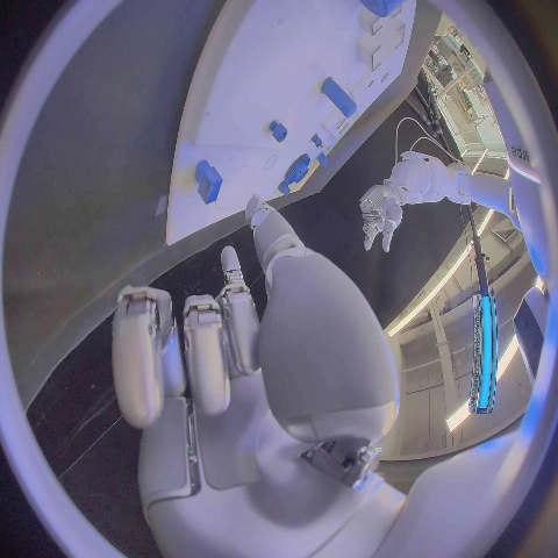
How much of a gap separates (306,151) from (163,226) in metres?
0.256

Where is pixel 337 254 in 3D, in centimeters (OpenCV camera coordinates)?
(46.4, -14.3, 108.4)

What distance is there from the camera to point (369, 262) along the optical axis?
1.064 meters

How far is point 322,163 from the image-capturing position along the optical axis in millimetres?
322

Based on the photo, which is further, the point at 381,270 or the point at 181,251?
the point at 381,270

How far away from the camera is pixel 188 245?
0.214m

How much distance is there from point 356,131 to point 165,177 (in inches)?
19.96

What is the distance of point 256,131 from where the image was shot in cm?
11.2

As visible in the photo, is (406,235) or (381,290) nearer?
(406,235)

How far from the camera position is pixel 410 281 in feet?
3.362

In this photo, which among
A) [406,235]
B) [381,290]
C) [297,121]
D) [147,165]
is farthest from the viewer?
[381,290]

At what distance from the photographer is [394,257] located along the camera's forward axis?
0.990 meters

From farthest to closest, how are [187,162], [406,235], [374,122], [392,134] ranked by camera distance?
[406,235]
[392,134]
[374,122]
[187,162]

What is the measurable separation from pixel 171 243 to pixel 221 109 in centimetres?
14.1

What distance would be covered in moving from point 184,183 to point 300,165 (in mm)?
215

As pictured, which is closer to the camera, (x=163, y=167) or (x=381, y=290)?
(x=163, y=167)

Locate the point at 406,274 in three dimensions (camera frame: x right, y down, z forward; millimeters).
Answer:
(1084, -24, 1016)

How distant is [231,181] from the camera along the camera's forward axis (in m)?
0.172

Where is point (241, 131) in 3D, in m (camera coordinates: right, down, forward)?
(-0.026, -0.092, 0.100)

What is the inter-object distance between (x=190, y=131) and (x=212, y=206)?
0.107 m

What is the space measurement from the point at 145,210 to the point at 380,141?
0.895 meters

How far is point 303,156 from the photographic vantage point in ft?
0.835

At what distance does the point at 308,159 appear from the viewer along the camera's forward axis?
266 millimetres
